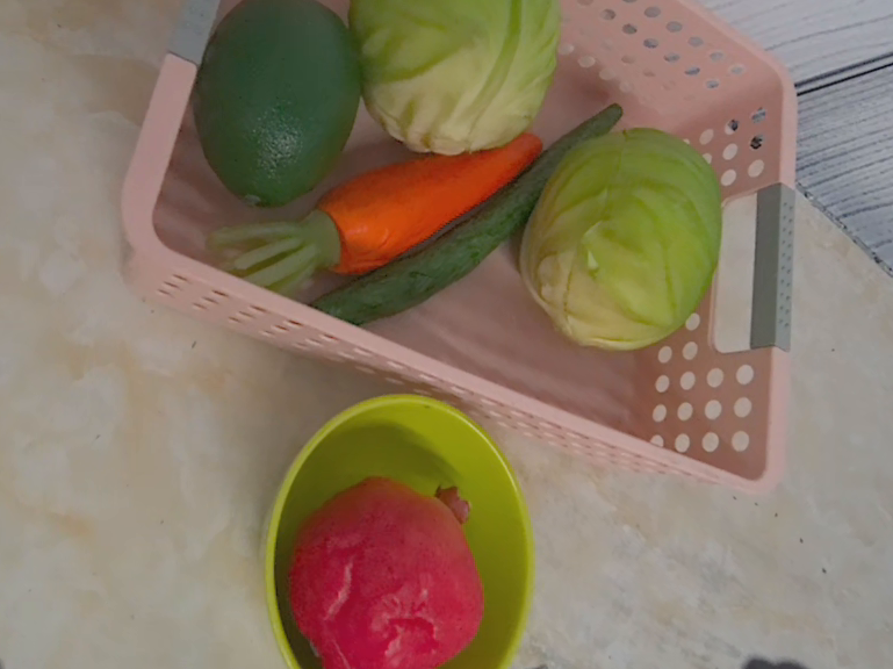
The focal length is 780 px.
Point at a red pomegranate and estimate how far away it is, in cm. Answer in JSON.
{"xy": [387, 591], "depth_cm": 25.7}
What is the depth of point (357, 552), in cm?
26.2
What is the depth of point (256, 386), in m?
0.323
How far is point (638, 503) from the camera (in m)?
0.395
